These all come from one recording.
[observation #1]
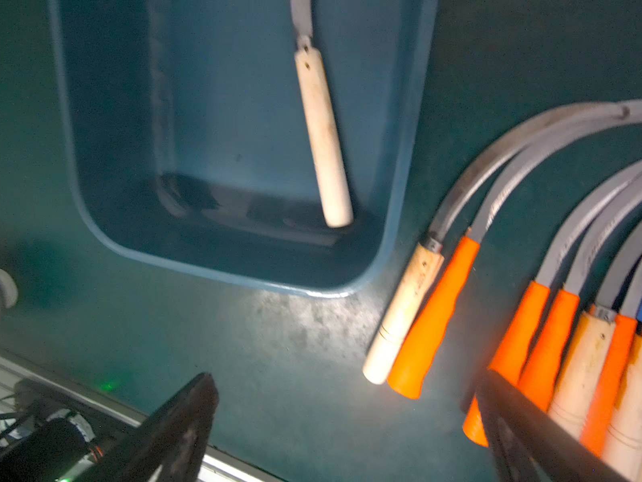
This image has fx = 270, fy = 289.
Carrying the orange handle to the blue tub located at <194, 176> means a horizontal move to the left in the frame.
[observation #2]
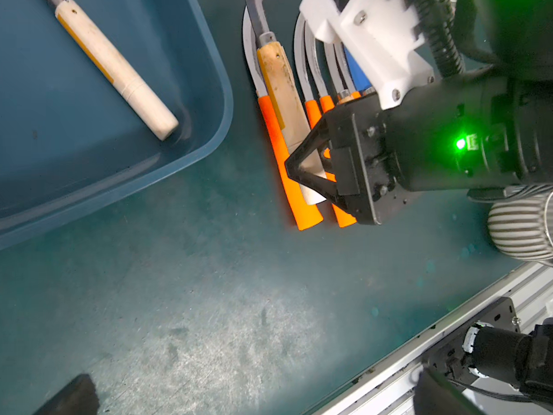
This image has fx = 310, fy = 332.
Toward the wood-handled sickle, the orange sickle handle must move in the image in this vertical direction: up.
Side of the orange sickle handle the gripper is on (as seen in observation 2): left
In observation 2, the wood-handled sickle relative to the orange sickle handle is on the left.
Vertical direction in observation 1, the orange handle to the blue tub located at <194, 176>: up.
